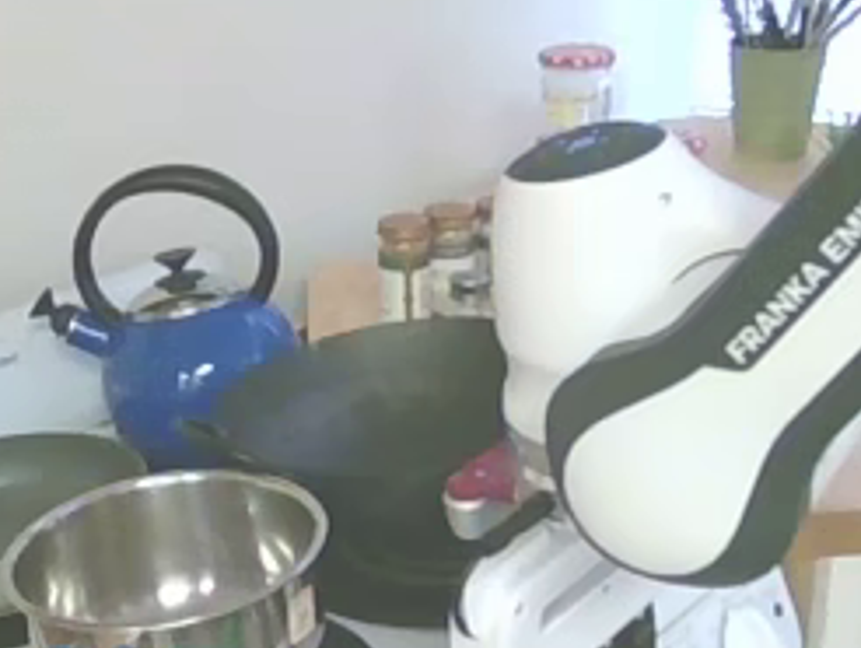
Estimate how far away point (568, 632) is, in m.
0.655
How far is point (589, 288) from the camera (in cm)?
57.1
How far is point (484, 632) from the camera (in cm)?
62.8
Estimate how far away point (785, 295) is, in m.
0.433
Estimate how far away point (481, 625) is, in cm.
62.8
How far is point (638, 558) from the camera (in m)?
0.500
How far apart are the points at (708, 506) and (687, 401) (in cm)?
3.8
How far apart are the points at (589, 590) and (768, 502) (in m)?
0.202
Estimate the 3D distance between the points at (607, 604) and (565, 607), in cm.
3.3
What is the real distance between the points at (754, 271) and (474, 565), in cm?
22.8
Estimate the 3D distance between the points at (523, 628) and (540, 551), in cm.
3.6
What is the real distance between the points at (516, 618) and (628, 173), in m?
0.206
